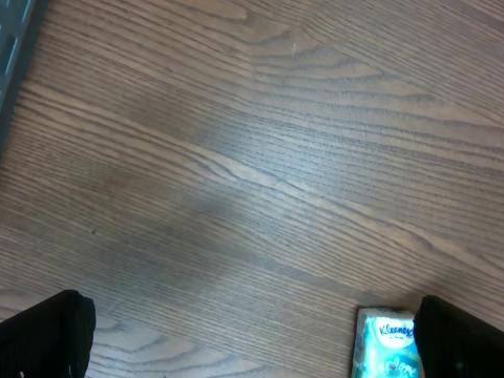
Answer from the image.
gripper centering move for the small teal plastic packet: right by 5 inches, then down by 7 inches
